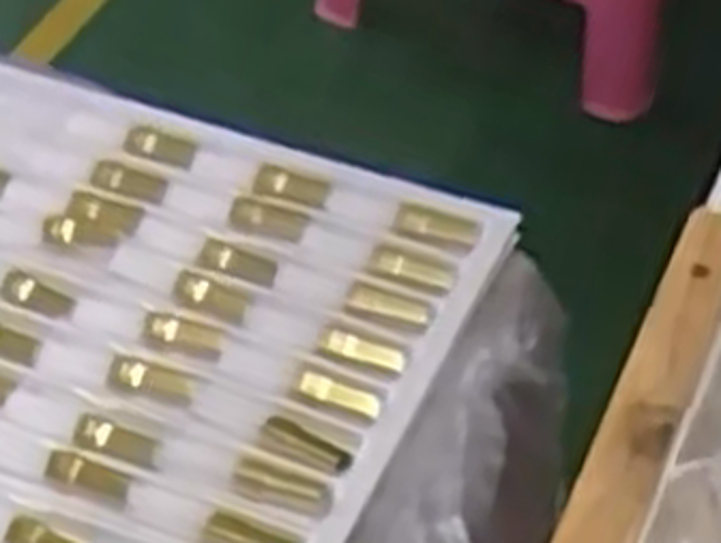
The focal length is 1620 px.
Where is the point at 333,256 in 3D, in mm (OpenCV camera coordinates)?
(-13, -7, 796)

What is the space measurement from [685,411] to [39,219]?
1.377ft

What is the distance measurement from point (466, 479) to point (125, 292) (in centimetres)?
18.7

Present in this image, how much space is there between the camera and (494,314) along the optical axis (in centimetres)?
78.2

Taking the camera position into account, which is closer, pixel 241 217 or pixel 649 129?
pixel 241 217

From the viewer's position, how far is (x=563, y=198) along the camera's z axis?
1.636 meters

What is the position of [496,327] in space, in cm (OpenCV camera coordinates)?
(6.4, 2.6, 76.8)

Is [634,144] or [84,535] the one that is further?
[634,144]

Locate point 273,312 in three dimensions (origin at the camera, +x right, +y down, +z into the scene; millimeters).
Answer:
(-41, 19, 767)

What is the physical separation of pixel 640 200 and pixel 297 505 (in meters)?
0.974

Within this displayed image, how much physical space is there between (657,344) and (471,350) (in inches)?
10.83

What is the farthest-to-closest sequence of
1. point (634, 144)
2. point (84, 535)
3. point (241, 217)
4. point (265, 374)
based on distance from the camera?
point (634, 144) → point (241, 217) → point (265, 374) → point (84, 535)

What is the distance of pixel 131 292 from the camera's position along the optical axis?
30.46 inches

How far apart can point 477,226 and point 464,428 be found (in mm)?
118

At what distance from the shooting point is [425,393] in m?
0.745

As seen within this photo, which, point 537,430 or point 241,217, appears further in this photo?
point 241,217

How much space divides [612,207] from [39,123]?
2.799 ft

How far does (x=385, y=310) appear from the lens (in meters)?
0.774

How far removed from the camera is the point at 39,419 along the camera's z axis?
28.10 inches

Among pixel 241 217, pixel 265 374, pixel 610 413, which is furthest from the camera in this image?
pixel 241 217

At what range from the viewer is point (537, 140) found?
1665mm

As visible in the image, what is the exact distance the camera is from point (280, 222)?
82.5 cm

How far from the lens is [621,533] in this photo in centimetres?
43.3
